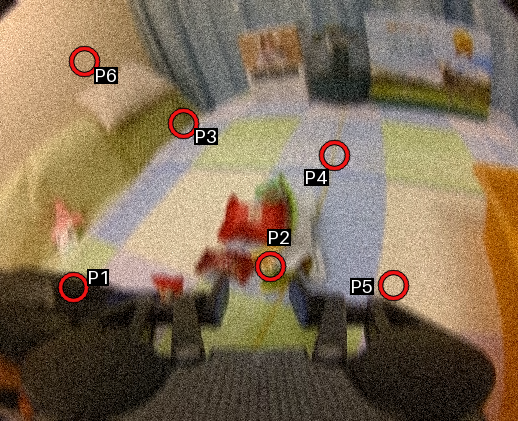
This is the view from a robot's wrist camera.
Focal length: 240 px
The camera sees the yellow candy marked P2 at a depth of 199 mm.
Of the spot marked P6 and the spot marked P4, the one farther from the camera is the spot marked P6.
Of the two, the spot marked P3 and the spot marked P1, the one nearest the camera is the spot marked P1.
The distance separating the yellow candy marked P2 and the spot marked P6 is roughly 1568 mm.
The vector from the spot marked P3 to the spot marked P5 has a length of 1207 mm.
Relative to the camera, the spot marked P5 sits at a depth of 170 mm.
